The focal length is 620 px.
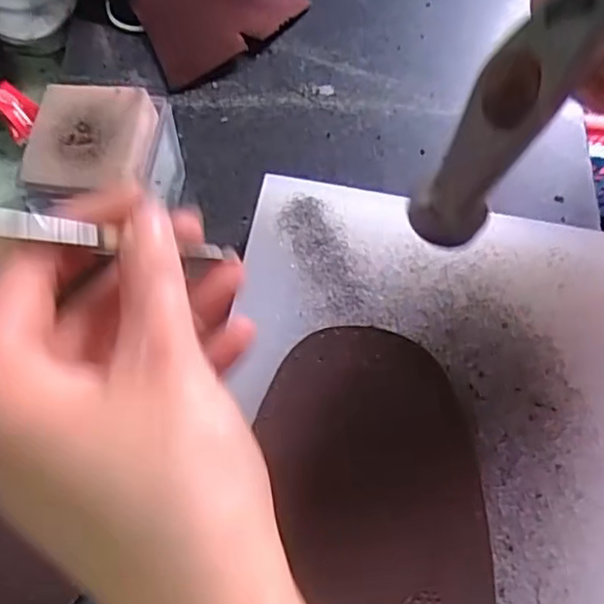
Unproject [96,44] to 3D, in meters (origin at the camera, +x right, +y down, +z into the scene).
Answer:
(-0.118, -0.147, 0.371)

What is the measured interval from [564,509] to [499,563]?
0.03 meters

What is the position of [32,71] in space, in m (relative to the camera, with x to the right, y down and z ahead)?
(-0.163, -0.138, 0.390)

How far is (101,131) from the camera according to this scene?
27.1cm

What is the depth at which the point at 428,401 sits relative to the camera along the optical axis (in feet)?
0.82

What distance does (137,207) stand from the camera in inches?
7.47

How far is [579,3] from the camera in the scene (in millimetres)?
160

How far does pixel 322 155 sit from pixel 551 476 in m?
0.20

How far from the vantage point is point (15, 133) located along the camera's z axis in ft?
1.18

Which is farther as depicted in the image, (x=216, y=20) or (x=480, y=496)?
(x=216, y=20)

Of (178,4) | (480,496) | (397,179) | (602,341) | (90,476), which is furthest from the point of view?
(178,4)

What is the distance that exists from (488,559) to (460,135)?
0.15 metres

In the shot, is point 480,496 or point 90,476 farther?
point 480,496

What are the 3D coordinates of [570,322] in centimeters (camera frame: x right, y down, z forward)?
(11.8, 0.9, 26.9)

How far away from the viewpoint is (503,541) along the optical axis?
22.8cm

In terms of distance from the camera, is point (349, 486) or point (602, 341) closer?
point (349, 486)

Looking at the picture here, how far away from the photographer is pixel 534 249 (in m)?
0.29

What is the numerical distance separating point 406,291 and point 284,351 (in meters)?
0.06

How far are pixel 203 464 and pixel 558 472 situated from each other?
0.542 feet

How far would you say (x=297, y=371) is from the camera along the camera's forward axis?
0.25 m

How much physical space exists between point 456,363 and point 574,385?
0.05 meters

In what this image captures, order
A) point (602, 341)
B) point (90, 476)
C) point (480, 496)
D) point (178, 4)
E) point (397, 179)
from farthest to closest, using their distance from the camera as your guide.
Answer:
1. point (178, 4)
2. point (397, 179)
3. point (602, 341)
4. point (480, 496)
5. point (90, 476)

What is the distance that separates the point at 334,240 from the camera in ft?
0.93
